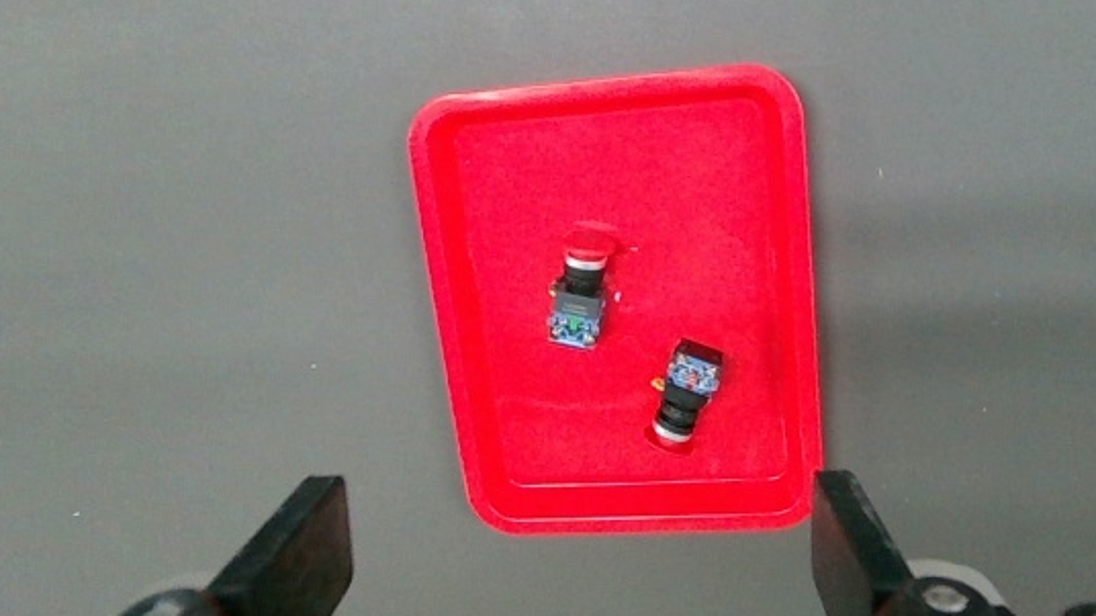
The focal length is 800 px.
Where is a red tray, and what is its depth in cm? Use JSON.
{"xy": [683, 164], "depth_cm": 54.7}
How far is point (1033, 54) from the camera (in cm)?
50.5
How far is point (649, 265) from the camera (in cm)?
56.8
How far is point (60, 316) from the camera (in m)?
0.64
